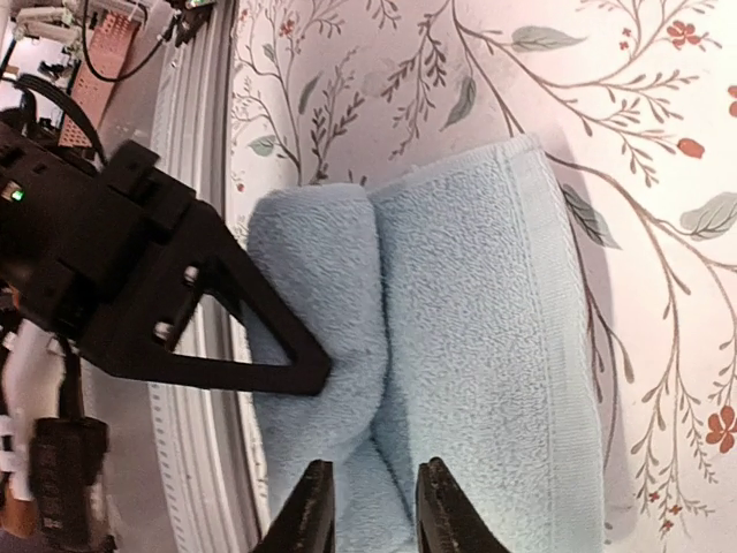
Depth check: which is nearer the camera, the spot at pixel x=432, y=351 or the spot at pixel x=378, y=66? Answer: spot at pixel x=432, y=351
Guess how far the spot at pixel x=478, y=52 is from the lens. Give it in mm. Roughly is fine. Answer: 146
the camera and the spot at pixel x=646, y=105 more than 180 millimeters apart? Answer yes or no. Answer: No
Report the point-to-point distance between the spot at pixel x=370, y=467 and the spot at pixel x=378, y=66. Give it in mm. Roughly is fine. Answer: 187
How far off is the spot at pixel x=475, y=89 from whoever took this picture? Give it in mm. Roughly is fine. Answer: 147
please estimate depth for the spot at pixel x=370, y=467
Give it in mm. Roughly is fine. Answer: 147
